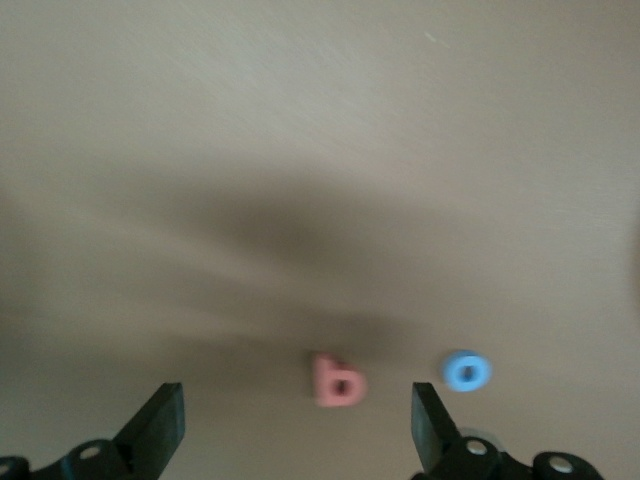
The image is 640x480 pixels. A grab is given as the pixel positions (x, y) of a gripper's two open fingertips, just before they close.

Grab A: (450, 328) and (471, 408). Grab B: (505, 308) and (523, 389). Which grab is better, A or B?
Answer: A

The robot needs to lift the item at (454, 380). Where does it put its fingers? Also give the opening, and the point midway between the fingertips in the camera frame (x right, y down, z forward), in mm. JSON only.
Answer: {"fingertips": [[447, 394], [481, 343]], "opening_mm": 39, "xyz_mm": [86, 77, 237]}

